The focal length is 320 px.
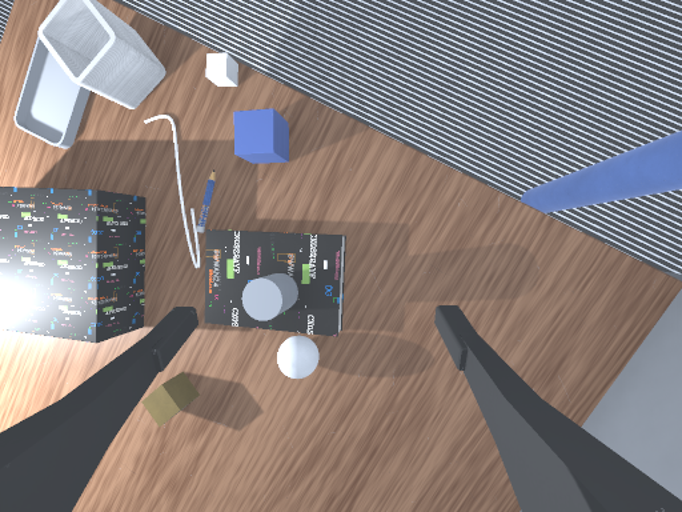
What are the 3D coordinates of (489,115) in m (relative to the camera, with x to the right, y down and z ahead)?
(0.511, -0.484, 1.113)

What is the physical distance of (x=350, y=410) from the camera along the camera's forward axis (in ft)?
1.519

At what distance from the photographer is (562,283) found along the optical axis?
40.1 centimetres

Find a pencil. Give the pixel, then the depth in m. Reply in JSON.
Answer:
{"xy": [207, 203], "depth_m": 0.479}

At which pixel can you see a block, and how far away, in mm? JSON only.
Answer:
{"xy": [261, 136], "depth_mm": 409}

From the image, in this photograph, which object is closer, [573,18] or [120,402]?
[120,402]

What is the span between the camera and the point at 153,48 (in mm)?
492

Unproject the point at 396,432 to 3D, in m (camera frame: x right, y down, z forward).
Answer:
(0.077, 0.247, 0.452)

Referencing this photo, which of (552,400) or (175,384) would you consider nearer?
(552,400)

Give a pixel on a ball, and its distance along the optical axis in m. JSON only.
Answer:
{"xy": [297, 356], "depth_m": 0.417}

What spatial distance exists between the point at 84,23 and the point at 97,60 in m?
0.096

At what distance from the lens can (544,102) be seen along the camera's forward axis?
1078 mm

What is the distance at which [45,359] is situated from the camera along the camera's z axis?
1.857 feet

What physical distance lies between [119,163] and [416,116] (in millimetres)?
963

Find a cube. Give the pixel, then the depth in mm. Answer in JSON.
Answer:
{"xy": [221, 70], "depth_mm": 440}

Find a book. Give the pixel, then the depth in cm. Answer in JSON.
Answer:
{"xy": [276, 256], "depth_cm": 44.2}

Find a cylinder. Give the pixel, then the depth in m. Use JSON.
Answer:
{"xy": [269, 296], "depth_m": 0.385}

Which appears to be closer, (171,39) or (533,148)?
(171,39)

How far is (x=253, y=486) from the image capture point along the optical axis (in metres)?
0.500

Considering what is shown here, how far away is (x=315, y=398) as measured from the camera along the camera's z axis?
1.551 ft

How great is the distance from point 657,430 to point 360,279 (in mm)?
343

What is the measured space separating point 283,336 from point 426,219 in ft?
0.869

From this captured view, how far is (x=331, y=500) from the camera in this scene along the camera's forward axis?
1.564ft
